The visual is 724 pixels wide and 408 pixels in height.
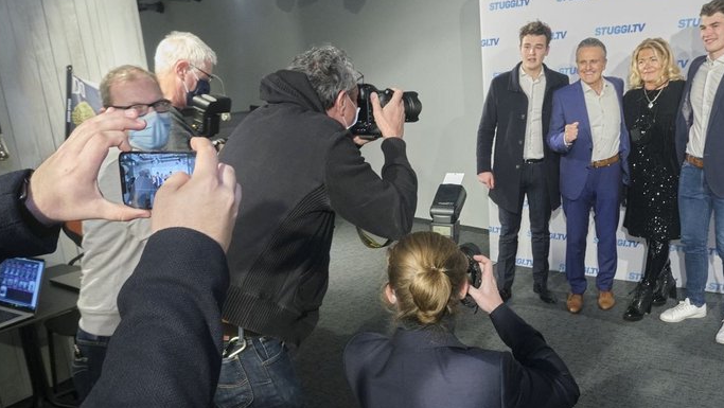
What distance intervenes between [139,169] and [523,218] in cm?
385

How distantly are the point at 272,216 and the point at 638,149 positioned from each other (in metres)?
2.77

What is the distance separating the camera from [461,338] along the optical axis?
351 centimetres

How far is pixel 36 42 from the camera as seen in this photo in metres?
3.15

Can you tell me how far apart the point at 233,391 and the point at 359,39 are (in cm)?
486

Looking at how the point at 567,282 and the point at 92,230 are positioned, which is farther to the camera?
the point at 567,282

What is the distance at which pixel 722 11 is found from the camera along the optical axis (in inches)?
128

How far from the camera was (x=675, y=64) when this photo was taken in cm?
368

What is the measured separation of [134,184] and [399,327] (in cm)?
72

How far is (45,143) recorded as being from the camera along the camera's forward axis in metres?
3.21

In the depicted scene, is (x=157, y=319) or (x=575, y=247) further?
(x=575, y=247)

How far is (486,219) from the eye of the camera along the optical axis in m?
5.66

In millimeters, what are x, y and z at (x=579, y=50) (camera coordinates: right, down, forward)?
(1241, -880, 3700)

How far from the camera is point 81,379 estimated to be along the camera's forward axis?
2.02 metres

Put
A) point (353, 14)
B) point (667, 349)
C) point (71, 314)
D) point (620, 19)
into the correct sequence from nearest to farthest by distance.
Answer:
point (71, 314), point (667, 349), point (620, 19), point (353, 14)

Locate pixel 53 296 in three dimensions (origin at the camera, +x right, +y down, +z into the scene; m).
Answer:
(-1.38, 0.41, 2.66)

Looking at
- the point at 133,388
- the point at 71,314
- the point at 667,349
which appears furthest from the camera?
the point at 667,349

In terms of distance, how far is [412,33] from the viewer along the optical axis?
5608 millimetres

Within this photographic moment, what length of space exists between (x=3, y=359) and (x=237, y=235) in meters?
2.23

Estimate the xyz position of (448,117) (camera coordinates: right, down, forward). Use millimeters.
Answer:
(758, -765, 5600)

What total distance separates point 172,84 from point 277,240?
3.64ft

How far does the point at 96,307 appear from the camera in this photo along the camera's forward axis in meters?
1.86
